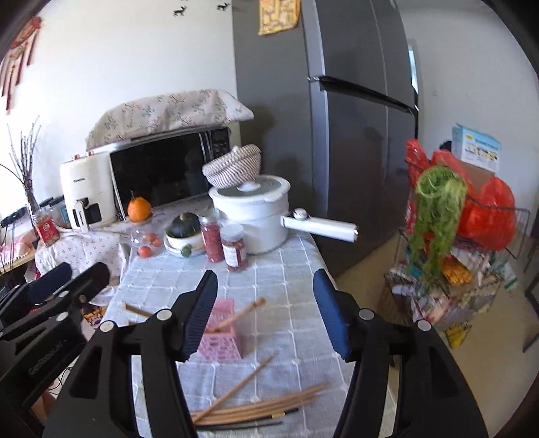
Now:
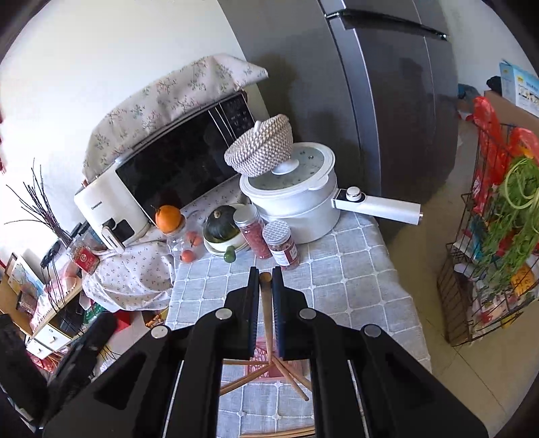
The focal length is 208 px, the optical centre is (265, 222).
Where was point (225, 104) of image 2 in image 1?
[214, 132]
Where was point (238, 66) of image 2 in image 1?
[233, 103]
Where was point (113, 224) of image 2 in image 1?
[86, 204]
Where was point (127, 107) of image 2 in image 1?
[141, 104]
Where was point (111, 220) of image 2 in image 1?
[86, 199]
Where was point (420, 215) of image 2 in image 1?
[355, 232]
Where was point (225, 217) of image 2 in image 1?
[189, 222]
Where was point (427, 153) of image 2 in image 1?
[373, 204]
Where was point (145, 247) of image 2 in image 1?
[107, 235]
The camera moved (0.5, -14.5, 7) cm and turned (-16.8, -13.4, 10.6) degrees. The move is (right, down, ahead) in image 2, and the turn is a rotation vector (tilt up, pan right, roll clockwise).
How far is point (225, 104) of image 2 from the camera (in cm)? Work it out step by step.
Match in image 1: (214, 132)
Lens distortion: too large to triangulate
Depth ≈ 53.7 cm
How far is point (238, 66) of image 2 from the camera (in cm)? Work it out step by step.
Match in image 1: (233, 103)
Lens distortion: too large to triangulate
Depth ≈ 45.3 cm
